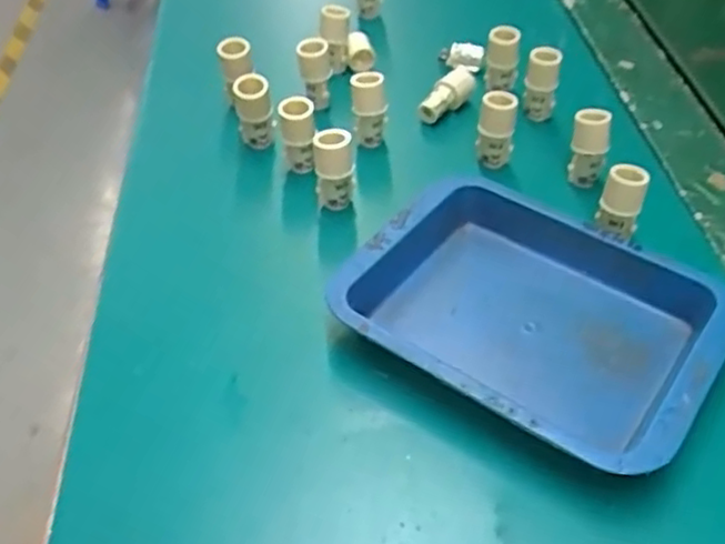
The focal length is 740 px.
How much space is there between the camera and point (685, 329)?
1.097ft

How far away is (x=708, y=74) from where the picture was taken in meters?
0.541

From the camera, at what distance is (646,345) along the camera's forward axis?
330 mm

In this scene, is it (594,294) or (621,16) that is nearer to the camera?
(594,294)

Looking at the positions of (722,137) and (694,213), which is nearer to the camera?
(694,213)

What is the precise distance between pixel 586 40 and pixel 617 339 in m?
0.265

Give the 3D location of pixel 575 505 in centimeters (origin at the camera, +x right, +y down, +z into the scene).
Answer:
(7.7, 8.4, 26.4)

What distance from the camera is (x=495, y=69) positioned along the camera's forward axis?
1.528ft

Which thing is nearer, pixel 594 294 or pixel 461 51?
pixel 594 294

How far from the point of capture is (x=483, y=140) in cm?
41.4

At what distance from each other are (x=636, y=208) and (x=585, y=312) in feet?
0.190

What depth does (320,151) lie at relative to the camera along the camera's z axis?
38.3 centimetres

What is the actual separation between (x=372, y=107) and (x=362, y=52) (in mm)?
87

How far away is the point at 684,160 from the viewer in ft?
1.382

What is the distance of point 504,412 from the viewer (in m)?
0.281

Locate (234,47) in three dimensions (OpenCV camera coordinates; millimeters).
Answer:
(-74, -131, 441)

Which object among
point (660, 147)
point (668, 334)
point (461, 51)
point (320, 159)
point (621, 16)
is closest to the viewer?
point (668, 334)

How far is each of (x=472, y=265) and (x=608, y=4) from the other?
1.039 ft

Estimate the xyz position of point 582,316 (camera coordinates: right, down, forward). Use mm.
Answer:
(105, 21, 350)

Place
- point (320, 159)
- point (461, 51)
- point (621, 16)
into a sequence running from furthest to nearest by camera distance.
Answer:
point (621, 16) > point (461, 51) > point (320, 159)

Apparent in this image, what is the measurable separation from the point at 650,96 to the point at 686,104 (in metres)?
0.024

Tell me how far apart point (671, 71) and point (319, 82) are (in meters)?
0.240

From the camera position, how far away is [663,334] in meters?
0.334
